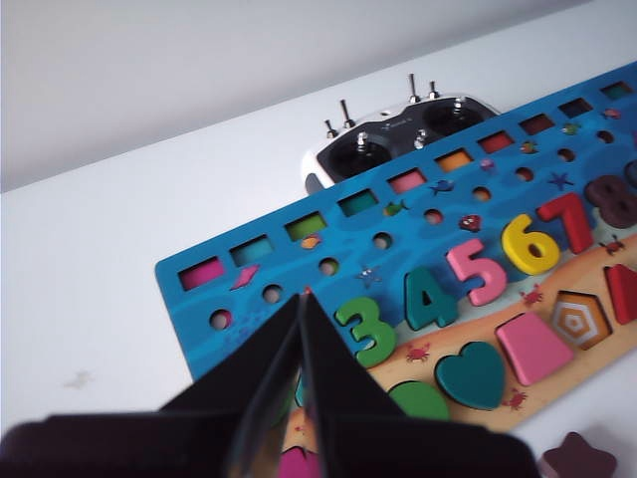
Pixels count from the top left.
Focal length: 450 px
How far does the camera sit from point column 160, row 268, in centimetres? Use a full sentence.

Measured from the camera, point column 160, row 268 is 30.8 cm away.

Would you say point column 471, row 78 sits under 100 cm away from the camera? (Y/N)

Y.

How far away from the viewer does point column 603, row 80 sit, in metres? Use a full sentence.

The distance from the camera to point column 603, row 80 is 0.419 m.

